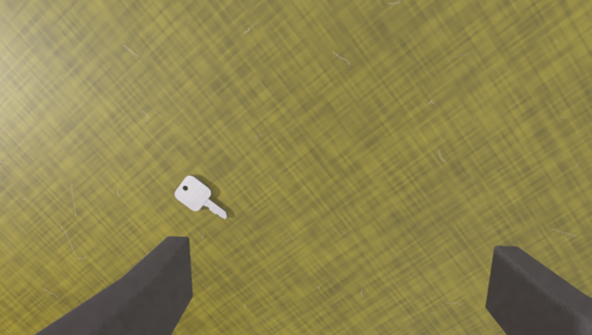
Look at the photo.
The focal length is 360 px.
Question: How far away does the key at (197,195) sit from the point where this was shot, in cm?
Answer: Somewhere near 24.7 centimeters.

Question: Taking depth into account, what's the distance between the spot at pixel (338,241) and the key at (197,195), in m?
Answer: Best guess: 0.104 meters.

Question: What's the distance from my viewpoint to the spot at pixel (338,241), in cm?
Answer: Approximately 25.3 centimeters.

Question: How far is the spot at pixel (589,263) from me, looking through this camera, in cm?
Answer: Depth: 24.6 centimeters.

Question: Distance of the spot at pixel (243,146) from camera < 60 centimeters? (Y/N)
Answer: Y.

